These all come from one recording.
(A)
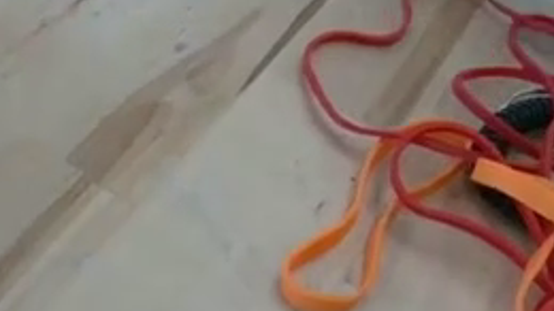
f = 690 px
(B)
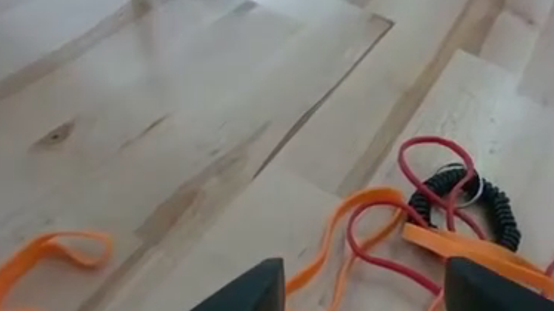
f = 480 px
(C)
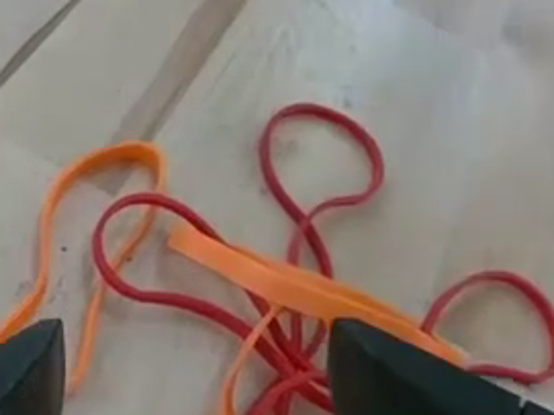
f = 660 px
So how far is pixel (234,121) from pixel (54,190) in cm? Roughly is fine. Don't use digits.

Six centimetres.

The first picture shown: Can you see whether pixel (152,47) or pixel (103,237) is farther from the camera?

Pixel (152,47).

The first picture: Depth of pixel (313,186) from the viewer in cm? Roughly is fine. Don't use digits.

Nineteen centimetres.

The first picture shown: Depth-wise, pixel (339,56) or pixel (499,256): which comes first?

Pixel (499,256).

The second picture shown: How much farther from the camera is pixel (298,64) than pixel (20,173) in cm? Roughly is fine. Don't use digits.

Seven centimetres.

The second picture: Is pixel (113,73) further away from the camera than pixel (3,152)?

Yes.

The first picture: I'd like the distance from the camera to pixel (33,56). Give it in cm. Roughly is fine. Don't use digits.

Twenty centimetres.

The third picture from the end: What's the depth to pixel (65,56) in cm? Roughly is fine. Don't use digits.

Twenty centimetres.

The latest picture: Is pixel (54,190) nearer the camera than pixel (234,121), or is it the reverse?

Pixel (54,190).

